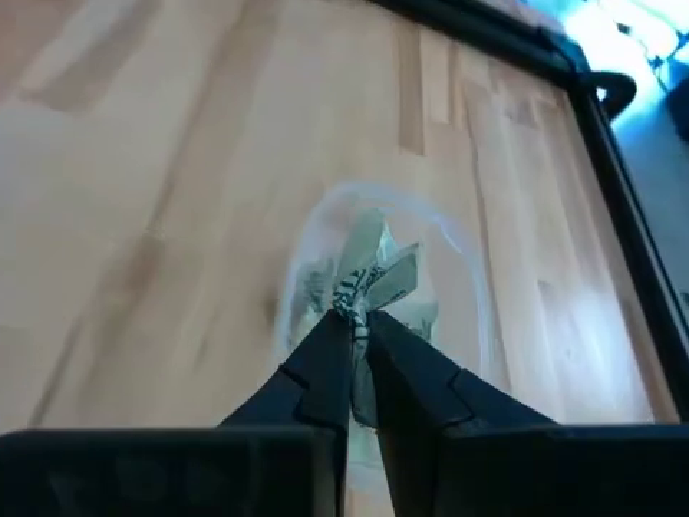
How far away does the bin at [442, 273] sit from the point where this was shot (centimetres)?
30.0 cm

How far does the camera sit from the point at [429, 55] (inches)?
17.7 in

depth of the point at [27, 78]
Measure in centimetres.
25.6 cm

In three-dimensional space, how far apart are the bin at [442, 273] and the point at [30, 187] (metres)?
0.234 m

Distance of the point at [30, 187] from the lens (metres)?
0.221 m

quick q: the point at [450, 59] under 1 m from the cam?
yes

